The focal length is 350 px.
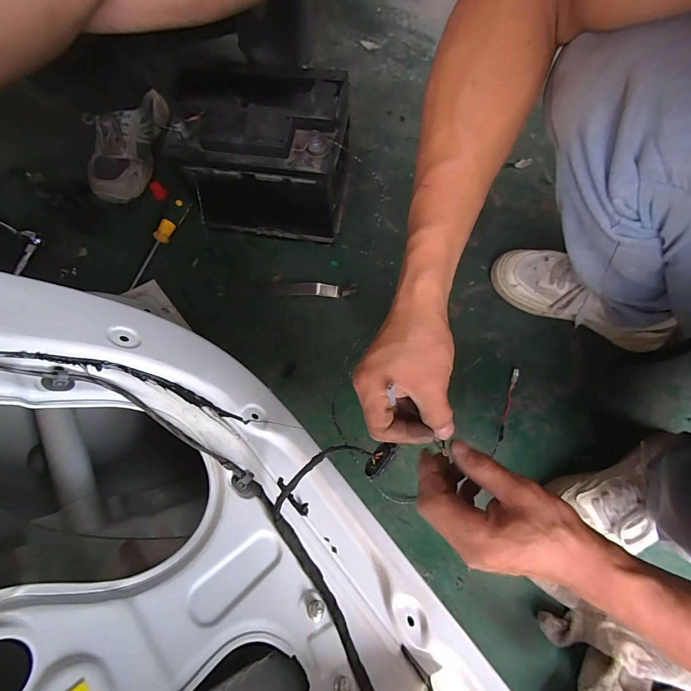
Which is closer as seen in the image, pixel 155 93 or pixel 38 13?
pixel 38 13

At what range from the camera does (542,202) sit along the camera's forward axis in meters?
0.632

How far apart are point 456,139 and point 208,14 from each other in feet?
0.923

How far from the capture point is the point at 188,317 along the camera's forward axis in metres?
0.581

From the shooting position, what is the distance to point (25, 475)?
331 millimetres

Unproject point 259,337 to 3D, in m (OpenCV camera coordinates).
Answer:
(-0.138, -0.013, 0.562)

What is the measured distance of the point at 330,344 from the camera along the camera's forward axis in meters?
0.559

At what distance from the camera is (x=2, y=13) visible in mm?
267

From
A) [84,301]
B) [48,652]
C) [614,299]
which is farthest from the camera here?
[614,299]

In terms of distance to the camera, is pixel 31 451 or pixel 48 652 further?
pixel 31 451

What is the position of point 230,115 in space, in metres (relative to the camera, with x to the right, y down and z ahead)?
(-0.154, -0.310, 0.470)

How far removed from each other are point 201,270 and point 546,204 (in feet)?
2.053

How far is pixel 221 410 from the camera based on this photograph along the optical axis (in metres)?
0.361

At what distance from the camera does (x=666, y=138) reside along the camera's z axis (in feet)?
0.684

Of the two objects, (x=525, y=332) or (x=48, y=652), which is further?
(x=525, y=332)

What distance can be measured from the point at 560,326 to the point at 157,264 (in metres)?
0.681

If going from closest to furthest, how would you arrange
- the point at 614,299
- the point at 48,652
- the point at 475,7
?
the point at 48,652 < the point at 475,7 < the point at 614,299

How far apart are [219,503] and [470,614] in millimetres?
370

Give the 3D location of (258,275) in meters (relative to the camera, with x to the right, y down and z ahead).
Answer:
(-0.149, -0.120, 0.598)

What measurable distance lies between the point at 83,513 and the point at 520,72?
0.476m

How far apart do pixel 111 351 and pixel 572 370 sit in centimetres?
60.5

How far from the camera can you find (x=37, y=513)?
0.315 metres

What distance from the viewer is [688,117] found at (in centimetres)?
19.7
